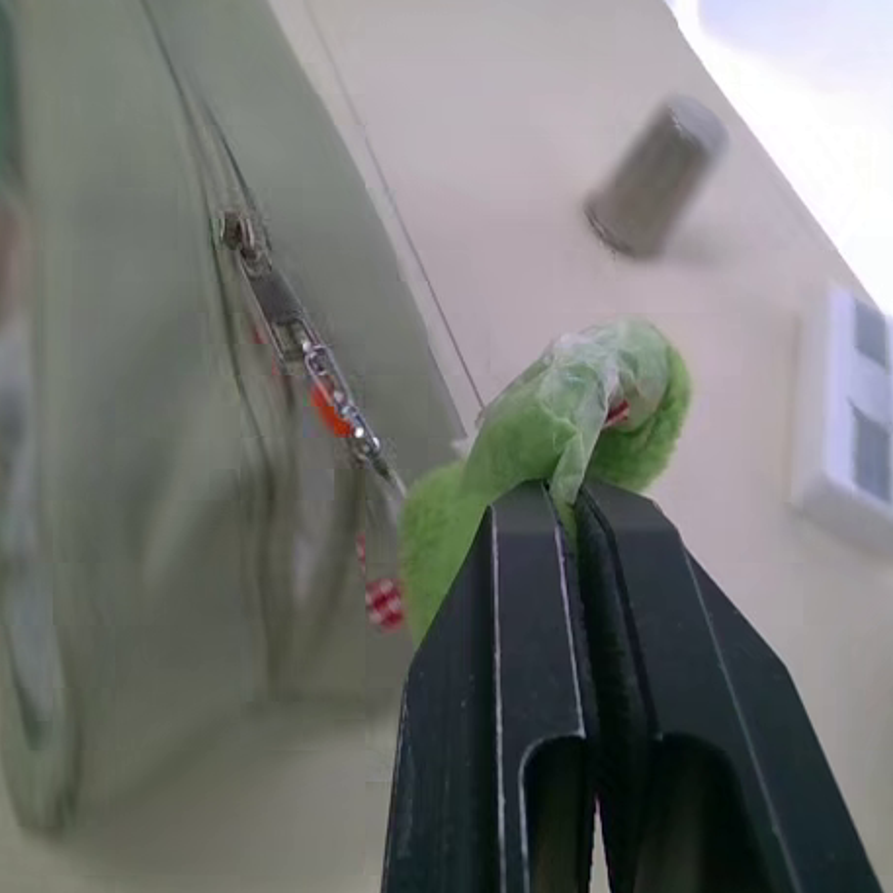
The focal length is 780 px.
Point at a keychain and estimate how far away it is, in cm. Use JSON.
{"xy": [559, 419], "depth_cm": 9.4}
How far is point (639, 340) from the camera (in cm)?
11.0
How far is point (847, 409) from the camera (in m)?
0.431
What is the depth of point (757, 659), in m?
0.065
